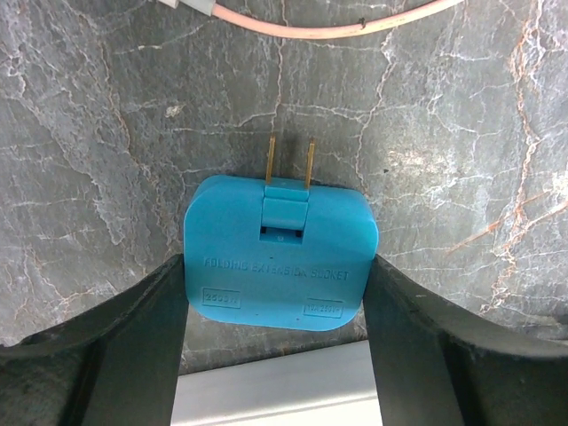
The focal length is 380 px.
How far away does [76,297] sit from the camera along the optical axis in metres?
0.17

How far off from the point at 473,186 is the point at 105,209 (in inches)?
5.26

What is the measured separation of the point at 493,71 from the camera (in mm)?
116

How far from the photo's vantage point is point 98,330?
0.08 m

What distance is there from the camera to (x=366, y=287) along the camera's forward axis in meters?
0.14

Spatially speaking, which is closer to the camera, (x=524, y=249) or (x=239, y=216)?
(x=239, y=216)

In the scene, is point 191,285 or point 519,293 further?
point 519,293

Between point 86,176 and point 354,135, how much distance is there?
9.5 cm

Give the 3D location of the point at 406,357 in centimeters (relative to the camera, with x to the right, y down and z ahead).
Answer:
(3.0, 3.6, 9.5)

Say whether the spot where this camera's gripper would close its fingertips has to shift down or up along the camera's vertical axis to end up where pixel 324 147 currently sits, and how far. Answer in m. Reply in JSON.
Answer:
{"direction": "up", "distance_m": 0.041}

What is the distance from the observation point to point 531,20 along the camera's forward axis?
10.9 cm

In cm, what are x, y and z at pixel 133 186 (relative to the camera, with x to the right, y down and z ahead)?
(-5.4, -0.9, 13.7)

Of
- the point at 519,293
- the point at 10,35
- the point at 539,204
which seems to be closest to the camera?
the point at 10,35

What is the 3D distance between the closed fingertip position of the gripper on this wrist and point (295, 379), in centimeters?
5.3

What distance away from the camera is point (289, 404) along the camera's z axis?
153mm

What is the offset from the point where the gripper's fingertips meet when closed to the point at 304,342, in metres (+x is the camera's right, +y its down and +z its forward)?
(0.012, 0.040, 0.025)

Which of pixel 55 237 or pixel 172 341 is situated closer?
pixel 172 341

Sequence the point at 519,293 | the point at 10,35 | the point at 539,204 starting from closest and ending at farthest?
the point at 10,35 → the point at 539,204 → the point at 519,293

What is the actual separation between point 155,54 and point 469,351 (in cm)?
11.2

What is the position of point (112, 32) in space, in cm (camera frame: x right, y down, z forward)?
(-5.1, -5.4, 11.3)

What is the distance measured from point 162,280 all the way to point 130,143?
5.0cm

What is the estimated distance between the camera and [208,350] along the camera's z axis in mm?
178

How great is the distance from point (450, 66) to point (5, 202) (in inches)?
6.38

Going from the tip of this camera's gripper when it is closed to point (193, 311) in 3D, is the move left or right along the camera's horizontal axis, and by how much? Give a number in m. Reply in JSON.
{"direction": "left", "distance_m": 0.037}

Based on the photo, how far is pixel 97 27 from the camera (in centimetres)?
11.2

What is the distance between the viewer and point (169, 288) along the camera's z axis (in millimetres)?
115

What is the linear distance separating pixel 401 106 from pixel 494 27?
0.108ft
